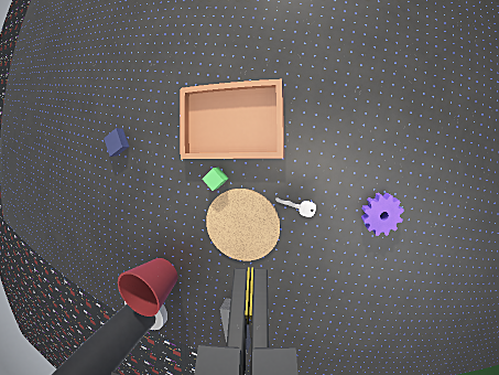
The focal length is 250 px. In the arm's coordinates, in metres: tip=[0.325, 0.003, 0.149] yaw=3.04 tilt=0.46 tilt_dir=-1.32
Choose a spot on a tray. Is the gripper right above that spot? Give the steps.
Tray: pixel (232, 120)
Where the gripper would land: (284, 199)
Offset right in the picture ~ -0.067 m
Offset up in the picture ~ 0.103 m
Picture right, in the arm's axes = (cos(yaw), sin(yaw)) = (cos(3.04), sin(3.04)) = (-0.995, 0.101)
Picture up, in the arm's axes = (-sin(yaw), cos(yaw)) = (-0.101, -0.995)
Move = offset right * picture right + offset up * picture up = -0.067 * (-0.995, 0.101) + 0.103 * (-0.101, -0.995) = (0.056, -0.109) m
Goal = tip + move = (0.325, 0.003) + (0.056, -0.109) = (0.381, -0.106) m
Distance to move = sqrt(0.056**2 + (-0.109)**2) = 0.123 m
Lined up (within 0.02 m)? 0.123 >= 0.02, so no
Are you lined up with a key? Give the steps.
Key: pixel (302, 206)
Where the gripper would land: (284, 199)
Offset right in the picture ~ 0.023 m
Offset up in the picture ~ -0.008 m
Picture right, in the arm's axes = (cos(yaw), sin(yaw)) = (cos(3.04), sin(3.04)) = (-0.995, 0.101)
Picture up, in the arm's axes = (-sin(yaw), cos(yaw)) = (-0.101, -0.995)
Move = offset right * picture right + offset up * picture up = 0.023 * (-0.995, 0.101) + (-0.008) * (-0.101, -0.995) = (-0.022, 0.010) m
Goal = tip + move = (0.325, 0.003) + (-0.022, 0.010) = (0.303, 0.013) m
Distance to move = sqrt((-0.022)**2 + 0.010**2) = 0.024 m
Lined up (within 0.02 m)? 0.024 >= 0.02, so no
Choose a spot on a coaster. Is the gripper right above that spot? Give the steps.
Coaster: pixel (242, 224)
Where the gripper would land: (284, 199)
Offset right in the picture ~ -0.057 m
Offset up in the picture ~ -0.035 m
Picture right, in the arm's axes = (cos(yaw), sin(yaw)) = (cos(3.04), sin(3.04)) = (-0.995, 0.101)
Picture up, in the arm's axes = (-sin(yaw), cos(yaw)) = (-0.101, -0.995)
Move = offset right * picture right + offset up * picture up = -0.057 * (-0.995, 0.101) + (-0.035) * (-0.101, -0.995) = (0.060, 0.029) m
Goal = tip + move = (0.325, 0.003) + (0.060, 0.029) = (0.385, 0.032) m
Distance to move = sqrt(0.060**2 + 0.029**2) = 0.067 m
Lined up (within 0.02 m)? 0.067 >= 0.02, so no
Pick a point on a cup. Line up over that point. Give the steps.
Cup: pixel (140, 293)
Where the gripper would land: (284, 199)
Offset right in the picture ~ -0.221 m
Offset up in the picture ~ -0.155 m
Picture right, in the arm's axes = (cos(yaw), sin(yaw)) = (cos(3.04), sin(3.04)) = (-0.995, 0.101)
Picture up, in the arm's axes = (-sin(yaw), cos(yaw)) = (-0.101, -0.995)
Move = offset right * picture right + offset up * picture up = -0.221 * (-0.995, 0.101) + (-0.155) * (-0.101, -0.995) = (0.236, 0.132) m
Goal = tip + move = (0.325, 0.003) + (0.236, 0.132) = (0.561, 0.135) m
Distance to move = sqrt(0.236**2 + 0.132**2) = 0.270 m
Already lined up (within 0.02 m)? 0.270 >= 0.02, so no
